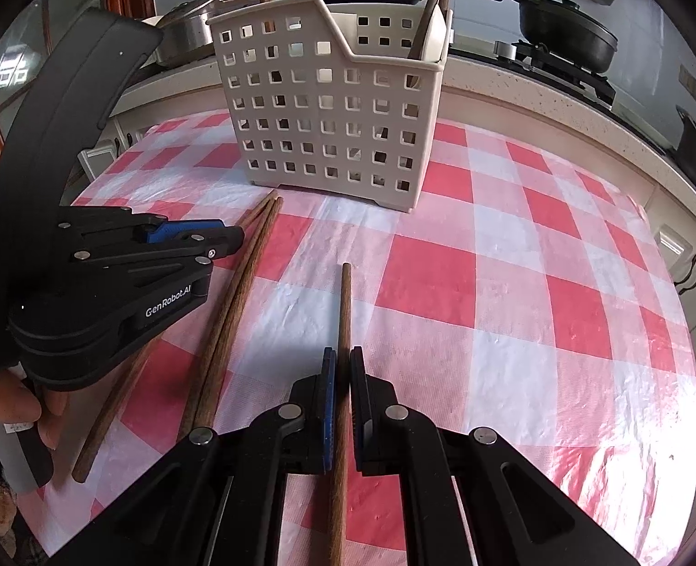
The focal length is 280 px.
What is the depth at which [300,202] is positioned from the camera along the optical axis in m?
0.205

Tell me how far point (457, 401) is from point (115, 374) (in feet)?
0.629

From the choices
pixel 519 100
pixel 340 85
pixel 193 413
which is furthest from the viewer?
pixel 519 100

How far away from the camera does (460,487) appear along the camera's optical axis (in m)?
0.062

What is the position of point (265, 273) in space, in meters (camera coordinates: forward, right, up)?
(0.165, -0.049, 0.006)

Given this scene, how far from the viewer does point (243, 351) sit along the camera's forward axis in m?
0.134

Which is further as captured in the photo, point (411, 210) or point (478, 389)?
point (411, 210)

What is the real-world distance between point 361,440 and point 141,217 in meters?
0.157

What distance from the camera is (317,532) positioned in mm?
83

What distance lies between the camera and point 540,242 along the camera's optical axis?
0.595 ft

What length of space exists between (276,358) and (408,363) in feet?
0.209

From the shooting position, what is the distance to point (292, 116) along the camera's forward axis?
0.525 ft

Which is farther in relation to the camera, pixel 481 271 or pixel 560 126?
pixel 560 126

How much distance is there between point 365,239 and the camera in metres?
0.180

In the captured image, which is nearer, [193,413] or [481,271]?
[193,413]

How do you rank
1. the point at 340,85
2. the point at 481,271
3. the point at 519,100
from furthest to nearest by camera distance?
the point at 519,100, the point at 481,271, the point at 340,85

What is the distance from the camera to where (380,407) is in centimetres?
8.4

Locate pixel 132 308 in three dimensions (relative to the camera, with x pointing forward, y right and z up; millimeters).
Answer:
(66, -64, -7)

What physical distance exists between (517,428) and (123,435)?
0.205 metres

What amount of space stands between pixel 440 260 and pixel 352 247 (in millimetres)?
55

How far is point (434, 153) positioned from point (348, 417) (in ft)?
0.824

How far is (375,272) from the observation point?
164 mm

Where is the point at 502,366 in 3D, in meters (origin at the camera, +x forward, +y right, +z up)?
(0.127, 0.080, -0.043)
